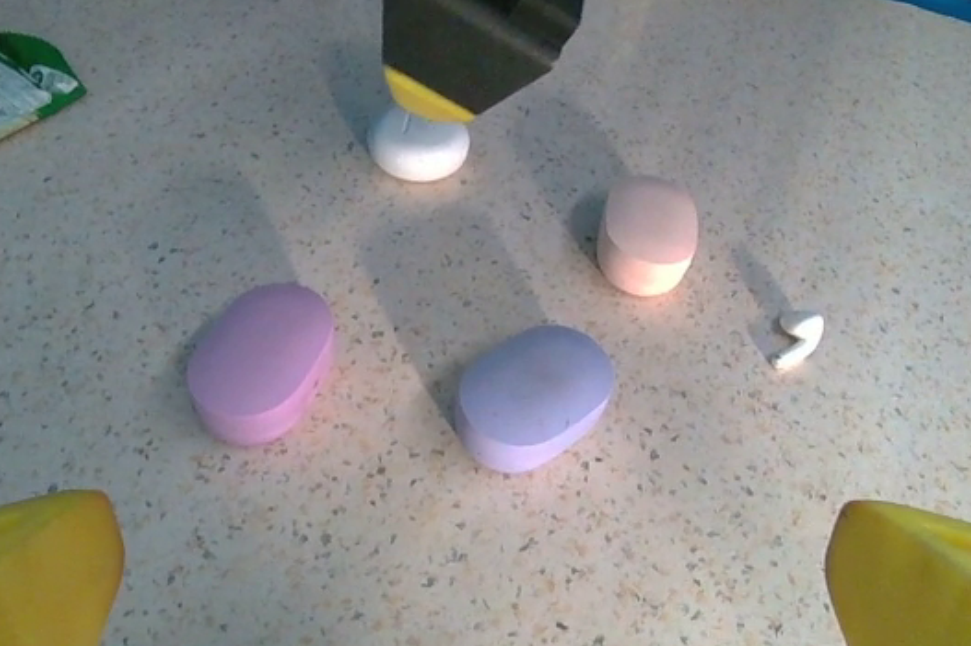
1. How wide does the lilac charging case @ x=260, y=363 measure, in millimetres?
The lilac charging case @ x=260, y=363: about 42 millimetres.
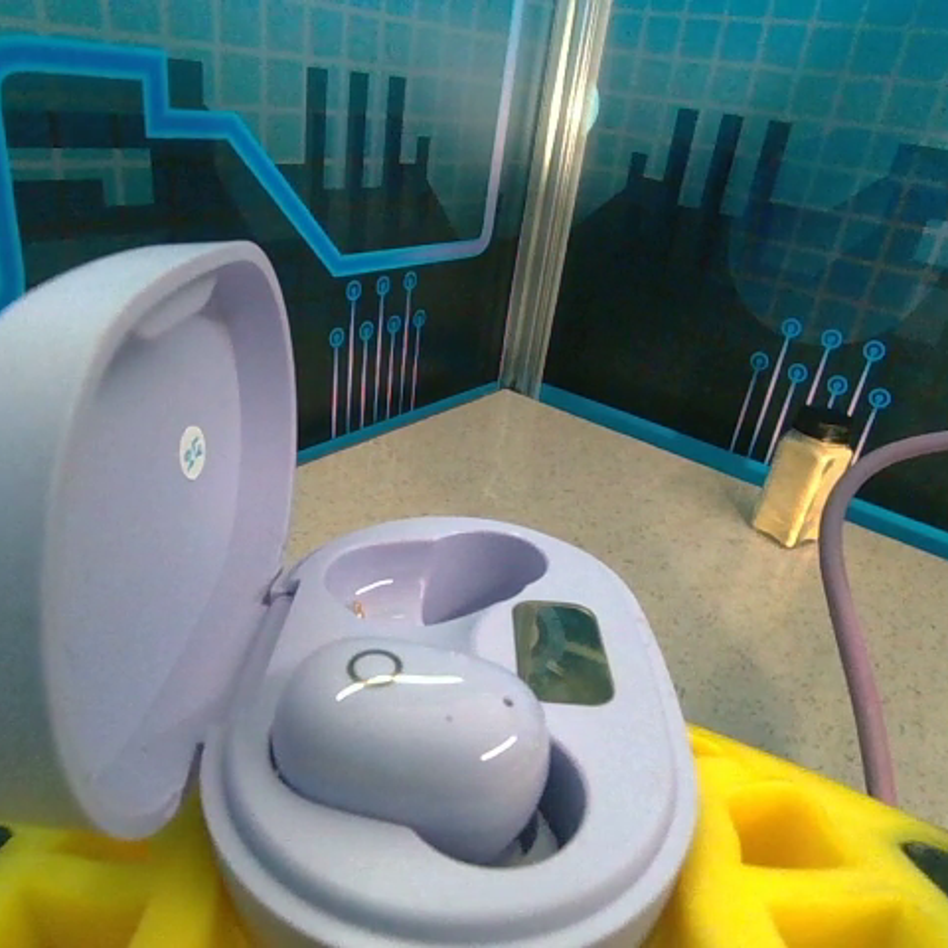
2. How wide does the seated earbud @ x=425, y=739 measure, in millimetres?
The seated earbud @ x=425, y=739: about 13 millimetres.
